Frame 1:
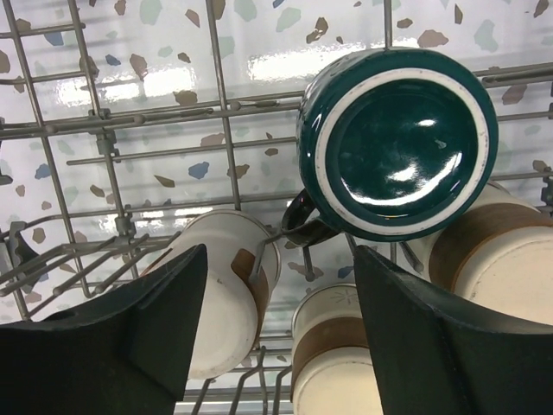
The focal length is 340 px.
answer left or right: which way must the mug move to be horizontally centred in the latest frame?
left

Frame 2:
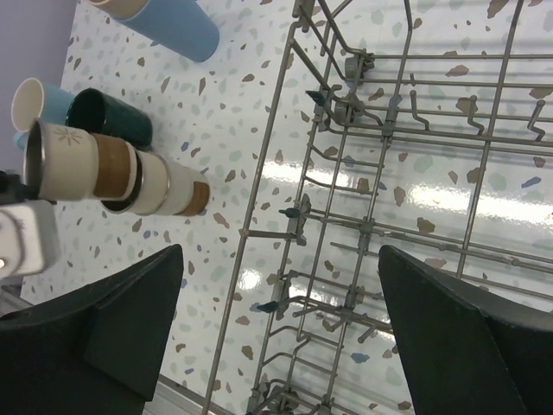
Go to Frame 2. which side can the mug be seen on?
left

